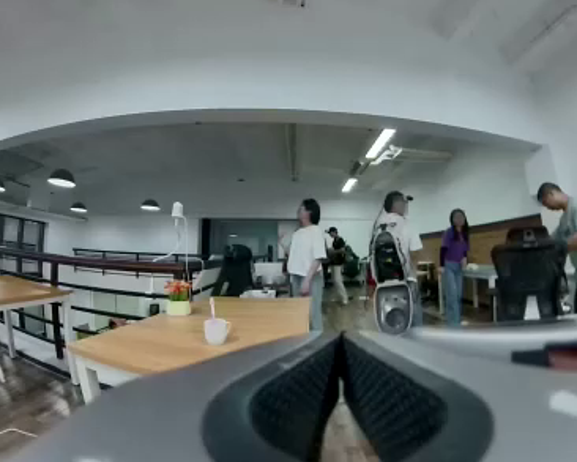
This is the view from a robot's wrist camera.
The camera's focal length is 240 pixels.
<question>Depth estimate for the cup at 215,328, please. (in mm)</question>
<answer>842 mm</answer>
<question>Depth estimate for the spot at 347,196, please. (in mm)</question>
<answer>5782 mm</answer>
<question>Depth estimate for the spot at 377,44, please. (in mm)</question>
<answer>1667 mm</answer>
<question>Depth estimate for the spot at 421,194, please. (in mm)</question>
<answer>4599 mm</answer>
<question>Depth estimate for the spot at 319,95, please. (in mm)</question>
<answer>1631 mm</answer>
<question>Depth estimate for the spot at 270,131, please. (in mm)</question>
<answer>4471 mm</answer>
